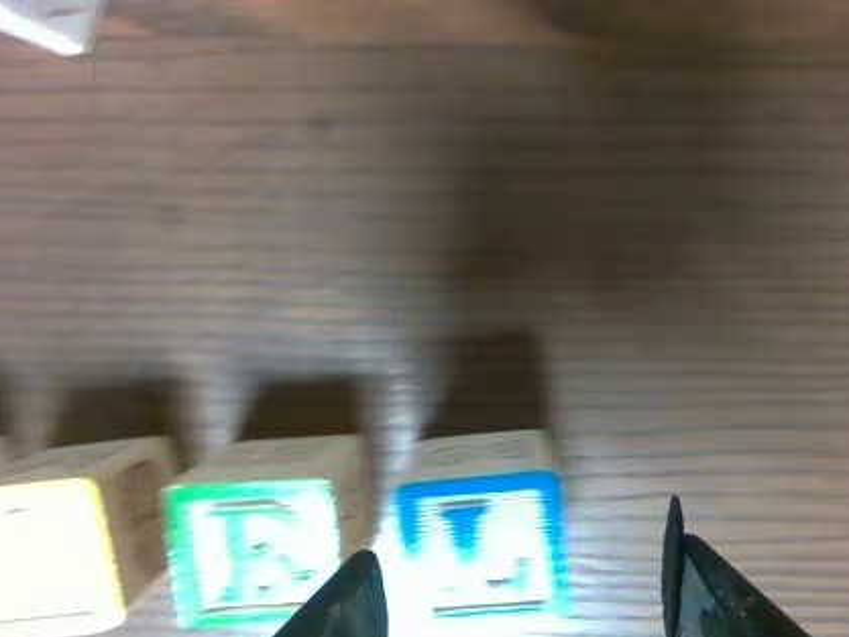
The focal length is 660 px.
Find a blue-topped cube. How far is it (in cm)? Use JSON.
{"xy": [481, 507], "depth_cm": 11.9}
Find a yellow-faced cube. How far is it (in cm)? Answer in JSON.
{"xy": [45, 538], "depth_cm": 11.8}
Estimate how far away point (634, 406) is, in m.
0.149
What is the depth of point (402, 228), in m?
0.142
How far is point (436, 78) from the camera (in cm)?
13.8
